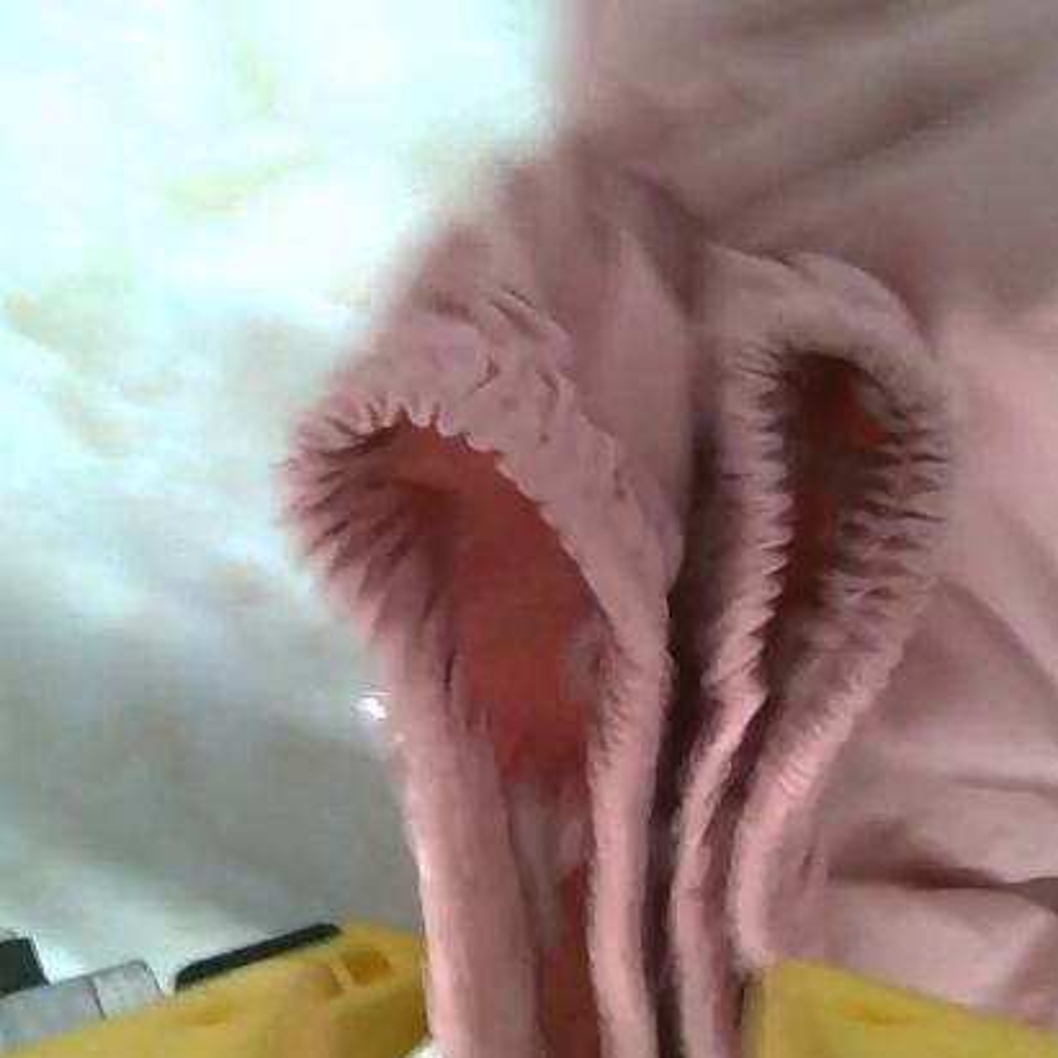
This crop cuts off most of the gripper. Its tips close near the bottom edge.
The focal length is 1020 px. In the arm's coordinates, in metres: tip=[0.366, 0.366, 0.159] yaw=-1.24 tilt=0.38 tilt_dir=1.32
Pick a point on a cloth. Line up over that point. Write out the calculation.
Cloth: pixel (984, 752)
Spot straight below the gripper: (739, 640)
Offset right in the picture ≈ 0.051 m
Offset up in the picture ≈ -0.018 m
Picture right, in the arm's axes = (cos(yaw), sin(yaw)) = (cos(-1.24), sin(-1.24)) = (0.325, -0.946)
Picture up, in the arm's axes = (-sin(yaw), cos(yaw)) = (0.946, 0.325)
Move = offset right · picture right + offset up · picture up = 0.051 · (0.325, -0.946) + (-0.018) · (0.946, 0.325) = (0.000, -0.054) m
New position = tip + move = (0.366, 0.366) + (0.000, -0.054) = (0.366, 0.312) m
Length of the move = √(0.000² + (-0.054)²) = 0.054 m
Already lined up (within 0.02 m)? 0.054 ≥ 0.02, so no
